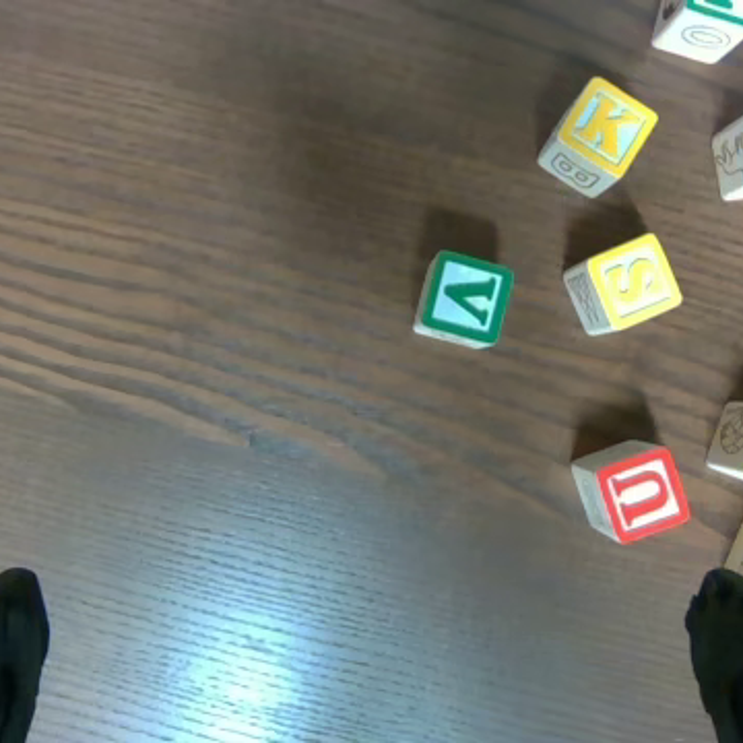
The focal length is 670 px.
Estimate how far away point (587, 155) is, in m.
0.260
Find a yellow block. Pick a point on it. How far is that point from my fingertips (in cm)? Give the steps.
Where the fingertips would meet: pixel (355, 611), depth ≈ 9.5 cm
Yellow block: pixel (607, 124), depth ≈ 26.0 cm
Forward = object depth - fingertip depth = 26.0 - 9.5 = 16.5 cm
Right of the fingertips ≈ 9.7 cm
Down from the fingertips ≈ -13.1 cm
Straight-line distance = √(forward² + right² + down²) = √(16.5² + 9.7² + (-13.1)²) = 23.2 cm
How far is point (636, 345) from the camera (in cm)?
28.9
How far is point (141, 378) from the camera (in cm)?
28.4
